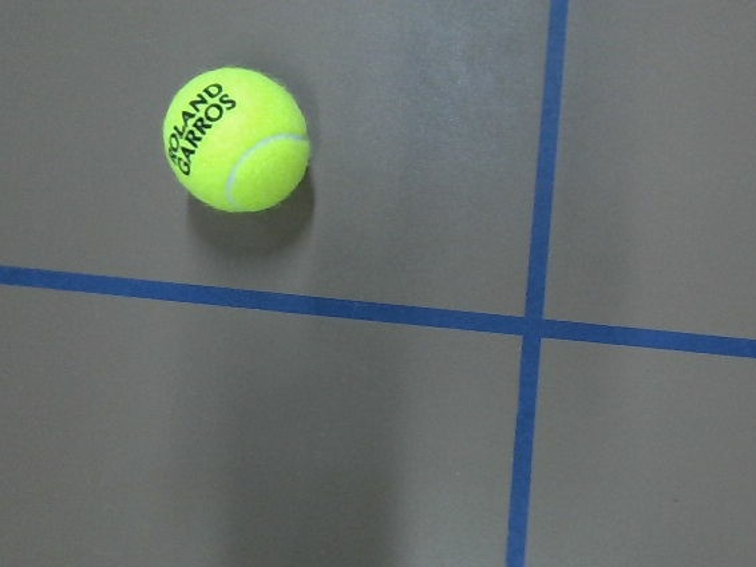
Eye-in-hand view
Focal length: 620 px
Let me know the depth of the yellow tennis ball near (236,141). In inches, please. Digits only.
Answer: 11.0
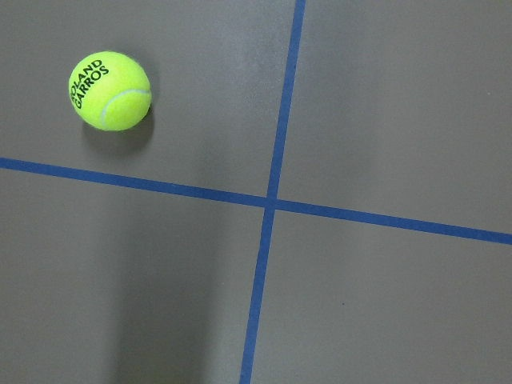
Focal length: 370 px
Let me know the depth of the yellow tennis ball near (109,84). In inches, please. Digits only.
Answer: 11.9
